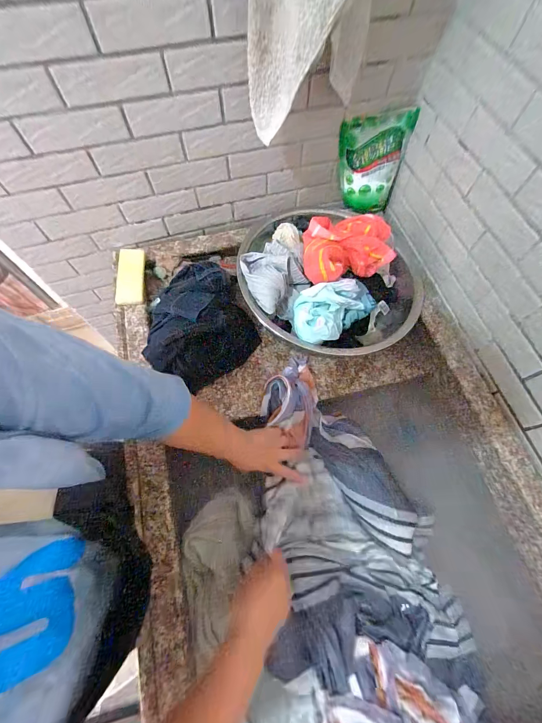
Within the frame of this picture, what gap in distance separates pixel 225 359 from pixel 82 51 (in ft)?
1.550

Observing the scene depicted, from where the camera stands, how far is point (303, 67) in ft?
1.227

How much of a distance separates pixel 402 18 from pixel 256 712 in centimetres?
107.1

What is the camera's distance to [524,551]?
50.3 cm

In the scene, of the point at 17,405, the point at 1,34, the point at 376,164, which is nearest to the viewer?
the point at 17,405

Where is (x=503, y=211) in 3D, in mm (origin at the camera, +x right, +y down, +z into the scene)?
(352, -228, 448)

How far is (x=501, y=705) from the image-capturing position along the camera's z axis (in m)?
0.449

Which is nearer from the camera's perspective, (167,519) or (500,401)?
(167,519)

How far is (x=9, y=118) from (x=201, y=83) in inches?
10.71

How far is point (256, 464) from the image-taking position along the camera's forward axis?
522mm

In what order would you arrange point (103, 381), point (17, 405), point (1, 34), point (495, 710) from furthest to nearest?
point (495, 710)
point (1, 34)
point (103, 381)
point (17, 405)

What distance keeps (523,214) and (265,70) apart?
1.377 feet

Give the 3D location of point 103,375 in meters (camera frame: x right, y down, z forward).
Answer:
(-0.161, 0.013, 0.285)

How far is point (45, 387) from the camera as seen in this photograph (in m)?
0.233

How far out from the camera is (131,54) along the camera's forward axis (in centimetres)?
38.0

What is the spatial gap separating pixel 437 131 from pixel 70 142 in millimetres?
623

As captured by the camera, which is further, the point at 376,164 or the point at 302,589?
the point at 376,164

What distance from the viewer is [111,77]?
396 mm

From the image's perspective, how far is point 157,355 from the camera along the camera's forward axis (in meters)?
0.525

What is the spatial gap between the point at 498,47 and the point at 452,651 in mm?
904

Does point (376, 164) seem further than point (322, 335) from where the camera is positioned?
Yes

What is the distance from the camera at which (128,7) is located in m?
0.351

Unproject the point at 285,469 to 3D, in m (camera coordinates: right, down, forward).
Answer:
(0.027, 0.201, 0.551)
